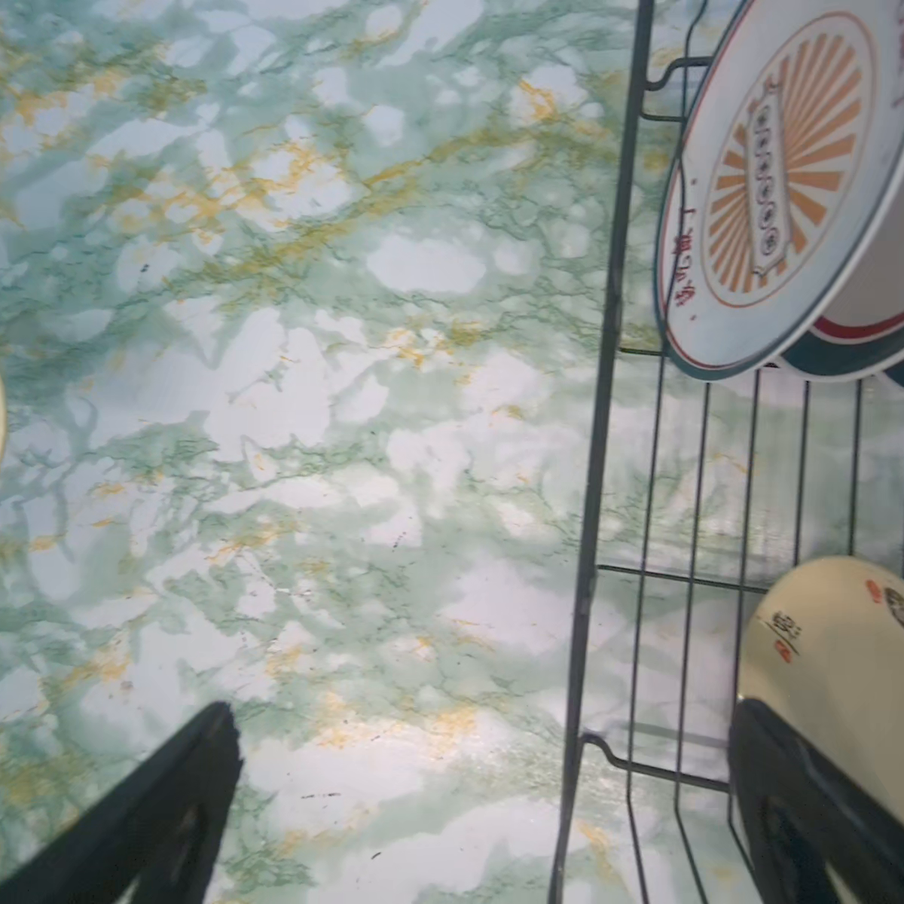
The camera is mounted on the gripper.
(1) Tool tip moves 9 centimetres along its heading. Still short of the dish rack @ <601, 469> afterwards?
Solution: Yes.
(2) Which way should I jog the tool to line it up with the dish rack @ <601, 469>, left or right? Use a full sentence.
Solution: Horizontally, the dish rack @ <601, 469> is offset from the gripper to the right.
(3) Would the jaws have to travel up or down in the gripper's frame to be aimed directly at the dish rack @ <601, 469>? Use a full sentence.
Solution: For pointing at the dish rack @ <601, 469>, the required vertical shift in the end effector's frame is down.
